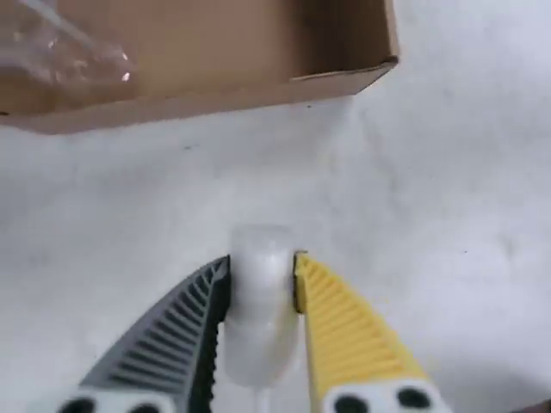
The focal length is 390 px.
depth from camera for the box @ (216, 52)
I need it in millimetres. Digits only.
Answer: 205
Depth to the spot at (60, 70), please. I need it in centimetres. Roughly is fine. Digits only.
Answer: 20
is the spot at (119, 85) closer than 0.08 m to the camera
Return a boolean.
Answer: false
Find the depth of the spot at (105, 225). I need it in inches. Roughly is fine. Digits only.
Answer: 8
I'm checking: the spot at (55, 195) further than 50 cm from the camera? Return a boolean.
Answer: false
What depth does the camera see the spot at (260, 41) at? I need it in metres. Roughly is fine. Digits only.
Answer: 0.21
